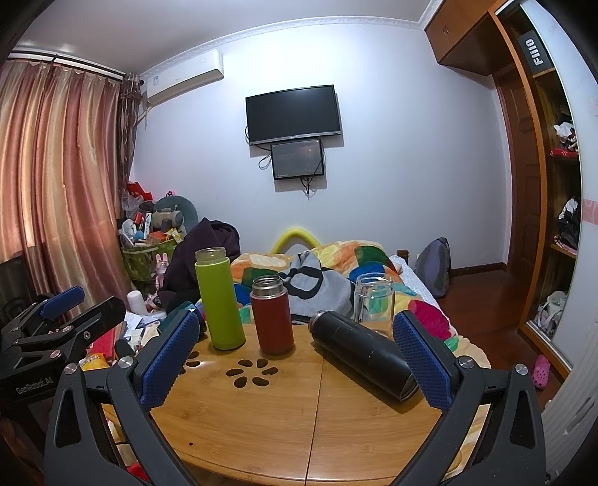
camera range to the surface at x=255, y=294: 35.1 centimeters
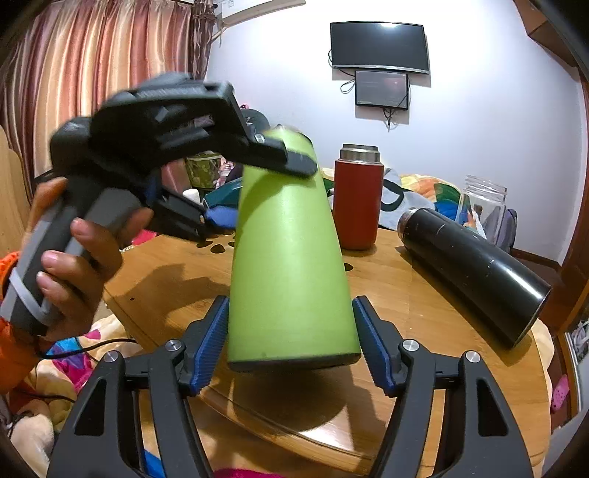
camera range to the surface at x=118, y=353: 6.2 centimeters
